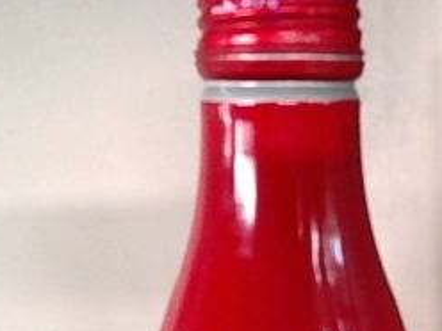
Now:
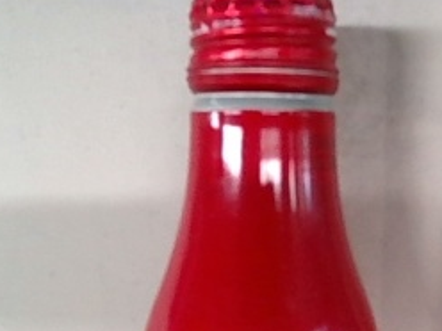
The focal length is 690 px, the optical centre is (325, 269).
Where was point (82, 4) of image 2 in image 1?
[130, 29]
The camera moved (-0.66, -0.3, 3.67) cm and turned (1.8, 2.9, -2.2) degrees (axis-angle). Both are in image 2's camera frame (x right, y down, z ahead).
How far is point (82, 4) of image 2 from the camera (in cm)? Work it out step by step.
Same point in image 1: (130, 29)
Lens distortion: small
Corrected for the turn = (130, 29) rotated by (-1.8, -2.9, 2.2) degrees = (103, 42)
Disparity in y = 42 - 4 = 38 px
Pixels from centre = 42 - 269 = -227 px
Depth = (focal length * move down - pixels from centre * move ahead) / disparity = (690 * (-0.3) - (-227) * 3.67) / 38 = (-207 - (-833.09)) / 38 = 626.09 / 38 = 16.5 cm
